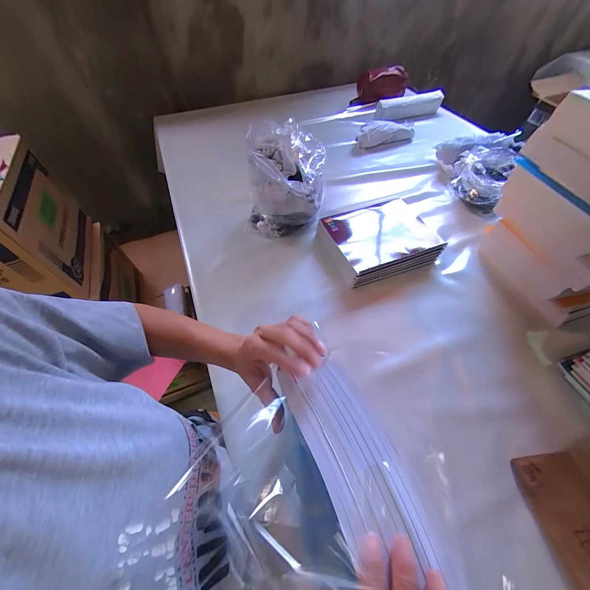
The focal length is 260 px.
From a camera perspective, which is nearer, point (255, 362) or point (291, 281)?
point (255, 362)

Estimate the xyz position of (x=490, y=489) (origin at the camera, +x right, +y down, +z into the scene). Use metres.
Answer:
(0.297, 0.296, 0.394)

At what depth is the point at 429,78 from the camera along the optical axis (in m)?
1.52

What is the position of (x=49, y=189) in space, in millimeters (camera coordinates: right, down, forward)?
(-707, -305, 749)

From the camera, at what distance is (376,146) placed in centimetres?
96.9

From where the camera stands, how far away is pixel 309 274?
69.1cm

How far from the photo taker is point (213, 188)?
3.591 feet

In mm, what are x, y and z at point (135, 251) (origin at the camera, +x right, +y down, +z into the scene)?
(-730, -200, 1191)

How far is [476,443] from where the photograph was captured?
43.2 cm

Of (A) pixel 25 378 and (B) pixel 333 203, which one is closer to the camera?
(A) pixel 25 378

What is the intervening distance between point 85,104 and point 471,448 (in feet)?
5.25

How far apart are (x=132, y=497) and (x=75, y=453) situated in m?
0.05

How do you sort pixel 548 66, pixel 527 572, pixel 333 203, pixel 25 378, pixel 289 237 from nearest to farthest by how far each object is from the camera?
pixel 25 378 < pixel 527 572 < pixel 289 237 < pixel 333 203 < pixel 548 66

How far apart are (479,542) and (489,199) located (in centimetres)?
73.1

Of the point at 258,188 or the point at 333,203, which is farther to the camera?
the point at 333,203

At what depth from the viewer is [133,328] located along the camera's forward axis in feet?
1.03

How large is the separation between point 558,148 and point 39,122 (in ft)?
5.57

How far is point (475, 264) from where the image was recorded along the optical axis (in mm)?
651

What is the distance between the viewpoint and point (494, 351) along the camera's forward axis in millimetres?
520

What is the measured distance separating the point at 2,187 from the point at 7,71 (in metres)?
0.78

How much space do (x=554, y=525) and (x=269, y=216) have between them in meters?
0.73

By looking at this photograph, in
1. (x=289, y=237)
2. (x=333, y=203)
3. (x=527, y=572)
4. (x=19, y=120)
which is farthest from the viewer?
(x=19, y=120)

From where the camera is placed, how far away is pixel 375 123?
95.4 centimetres
